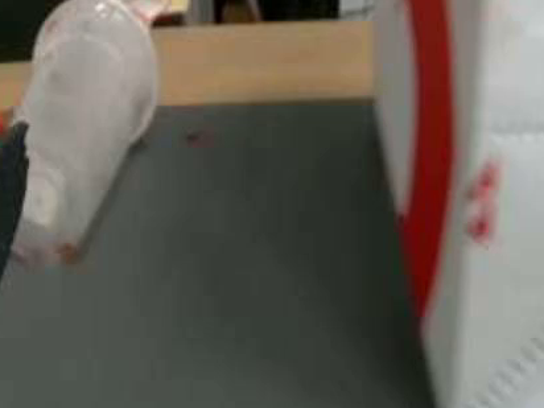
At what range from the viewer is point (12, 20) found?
66.4 cm

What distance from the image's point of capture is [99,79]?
41.3cm

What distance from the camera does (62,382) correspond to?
0.940ft

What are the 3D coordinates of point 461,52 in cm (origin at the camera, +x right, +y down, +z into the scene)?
(6.1, -3.7, 20.8)

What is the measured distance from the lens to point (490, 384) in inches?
8.88

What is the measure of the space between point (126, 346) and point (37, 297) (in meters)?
0.065

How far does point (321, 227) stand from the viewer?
0.379 metres

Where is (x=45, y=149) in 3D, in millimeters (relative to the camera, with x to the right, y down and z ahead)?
(-135, -24, 373)

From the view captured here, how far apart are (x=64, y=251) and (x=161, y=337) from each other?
9.8 cm

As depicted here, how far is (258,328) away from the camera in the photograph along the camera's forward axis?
12.14 inches

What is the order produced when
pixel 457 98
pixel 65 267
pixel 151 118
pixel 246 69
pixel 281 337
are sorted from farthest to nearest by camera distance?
pixel 246 69 → pixel 151 118 → pixel 65 267 → pixel 281 337 → pixel 457 98

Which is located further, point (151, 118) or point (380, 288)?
point (151, 118)

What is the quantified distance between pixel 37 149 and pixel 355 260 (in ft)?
0.625

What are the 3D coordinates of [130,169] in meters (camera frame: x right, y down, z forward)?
(-0.102, -0.019, 0.455)

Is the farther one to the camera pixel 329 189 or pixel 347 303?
pixel 329 189

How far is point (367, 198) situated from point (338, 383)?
5.73 inches

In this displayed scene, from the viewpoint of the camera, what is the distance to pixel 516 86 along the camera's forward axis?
0.197m

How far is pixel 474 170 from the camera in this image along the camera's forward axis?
0.672 feet

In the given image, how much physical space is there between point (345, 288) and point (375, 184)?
10.2cm

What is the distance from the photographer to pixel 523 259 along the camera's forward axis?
213 millimetres

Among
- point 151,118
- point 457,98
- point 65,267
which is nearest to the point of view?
point 457,98

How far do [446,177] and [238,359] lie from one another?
0.378ft

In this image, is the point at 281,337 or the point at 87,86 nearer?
the point at 281,337
